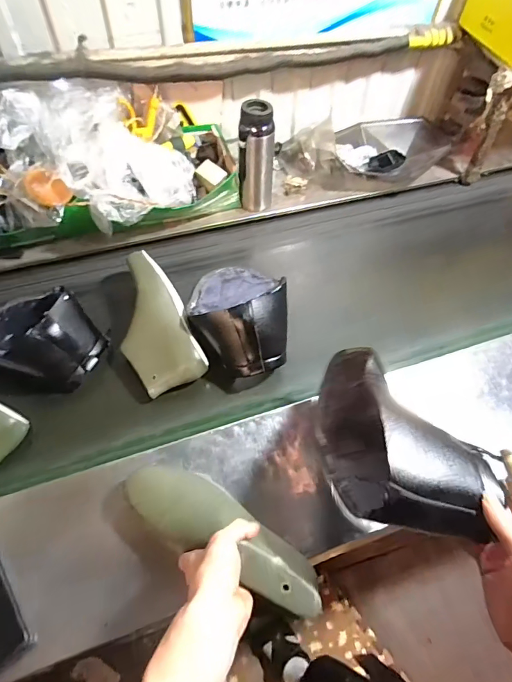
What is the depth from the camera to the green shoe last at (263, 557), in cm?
52.5
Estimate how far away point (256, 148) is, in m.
0.879
